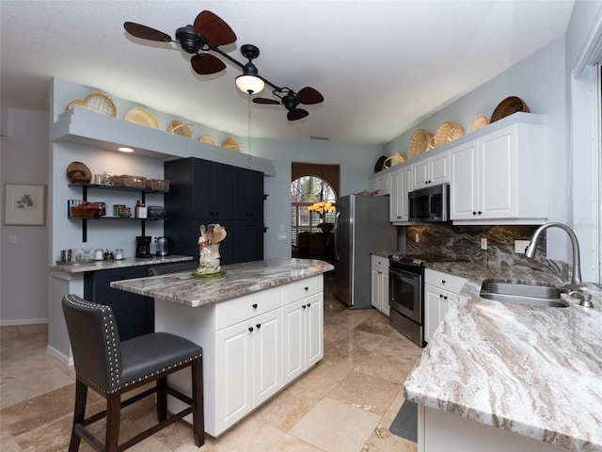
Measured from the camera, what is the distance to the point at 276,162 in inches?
210

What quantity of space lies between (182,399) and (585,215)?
2.84 m

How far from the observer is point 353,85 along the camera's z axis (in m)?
3.22

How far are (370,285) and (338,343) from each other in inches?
59.7

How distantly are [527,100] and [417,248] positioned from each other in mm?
2306

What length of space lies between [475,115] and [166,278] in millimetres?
3443

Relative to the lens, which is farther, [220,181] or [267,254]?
[267,254]

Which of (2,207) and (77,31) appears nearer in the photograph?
(77,31)

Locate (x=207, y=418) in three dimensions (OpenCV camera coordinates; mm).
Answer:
(-551, 1133, 1769)

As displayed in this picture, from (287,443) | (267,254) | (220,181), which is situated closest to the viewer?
(287,443)

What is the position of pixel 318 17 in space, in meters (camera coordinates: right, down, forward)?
(0.13, -1.50, 2.16)

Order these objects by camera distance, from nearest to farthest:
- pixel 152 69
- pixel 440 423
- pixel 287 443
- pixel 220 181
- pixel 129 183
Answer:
pixel 440 423 < pixel 287 443 < pixel 152 69 < pixel 129 183 < pixel 220 181

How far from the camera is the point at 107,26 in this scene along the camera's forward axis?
2293mm

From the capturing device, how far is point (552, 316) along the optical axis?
1.29 metres

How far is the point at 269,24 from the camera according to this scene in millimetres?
2229

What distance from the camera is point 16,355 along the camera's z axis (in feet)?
10.00

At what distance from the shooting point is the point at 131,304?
316cm

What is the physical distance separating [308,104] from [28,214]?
13.2 feet

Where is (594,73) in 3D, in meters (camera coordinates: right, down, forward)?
(1.93, -1.00, 1.97)

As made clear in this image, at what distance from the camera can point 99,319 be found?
1382 millimetres

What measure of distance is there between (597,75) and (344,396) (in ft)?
9.19

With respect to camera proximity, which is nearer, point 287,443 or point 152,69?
point 287,443

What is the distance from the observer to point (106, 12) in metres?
2.14
